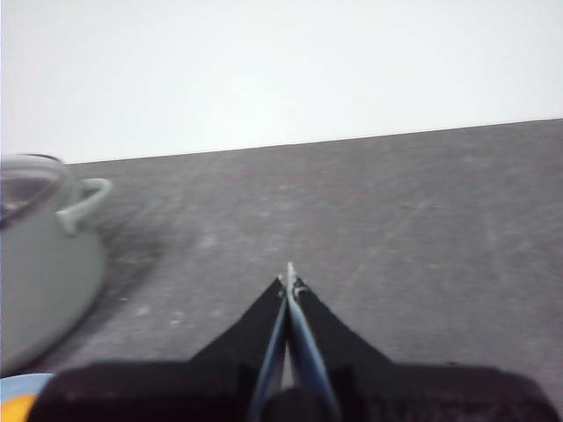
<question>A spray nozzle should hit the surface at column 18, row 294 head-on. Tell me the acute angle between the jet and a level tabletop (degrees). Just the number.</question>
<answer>3</answer>
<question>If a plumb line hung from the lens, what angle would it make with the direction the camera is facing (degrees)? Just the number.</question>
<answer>61</answer>
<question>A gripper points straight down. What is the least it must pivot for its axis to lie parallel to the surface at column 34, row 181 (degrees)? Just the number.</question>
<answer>24</answer>
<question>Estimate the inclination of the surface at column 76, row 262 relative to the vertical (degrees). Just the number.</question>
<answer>1</answer>
